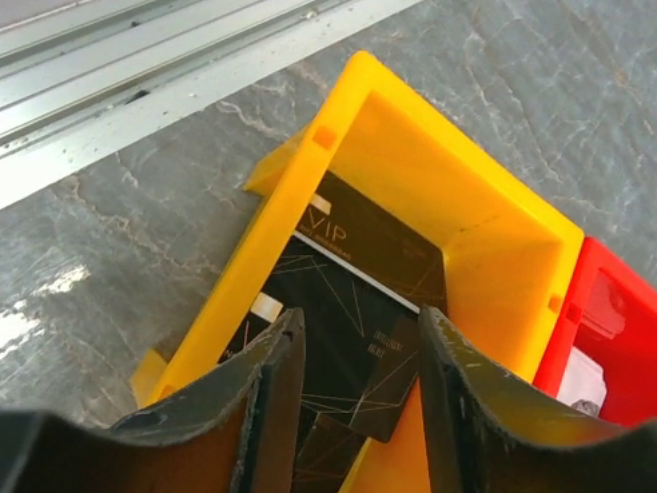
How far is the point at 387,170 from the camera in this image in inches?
8.33

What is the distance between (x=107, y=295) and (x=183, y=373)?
81mm

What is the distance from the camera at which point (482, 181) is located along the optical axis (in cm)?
19.1

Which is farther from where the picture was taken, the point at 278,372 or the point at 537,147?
the point at 537,147

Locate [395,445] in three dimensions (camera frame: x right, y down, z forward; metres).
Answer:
(0.029, 0.085, 0.220)

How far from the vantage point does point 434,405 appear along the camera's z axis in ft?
0.359

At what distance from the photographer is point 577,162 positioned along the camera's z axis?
1.056 feet

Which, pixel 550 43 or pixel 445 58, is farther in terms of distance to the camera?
pixel 550 43

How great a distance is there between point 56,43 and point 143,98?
1.53 inches

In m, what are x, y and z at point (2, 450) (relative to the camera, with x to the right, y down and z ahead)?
(-0.020, 0.013, 0.033)

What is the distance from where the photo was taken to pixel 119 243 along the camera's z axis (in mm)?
212

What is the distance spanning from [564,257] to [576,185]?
0.140 m

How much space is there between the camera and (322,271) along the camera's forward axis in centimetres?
21.0

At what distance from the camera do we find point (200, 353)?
145 mm

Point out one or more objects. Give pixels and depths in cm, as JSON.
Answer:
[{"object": "yellow bin", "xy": [500, 221], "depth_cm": 21.0}, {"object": "blackish credit card", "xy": [357, 283], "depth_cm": 21.5}, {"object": "metal rail", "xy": [132, 67], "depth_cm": 23.2}]

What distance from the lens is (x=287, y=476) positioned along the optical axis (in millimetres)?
114

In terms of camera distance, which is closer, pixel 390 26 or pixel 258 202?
pixel 258 202

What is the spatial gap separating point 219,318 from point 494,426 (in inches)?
3.79
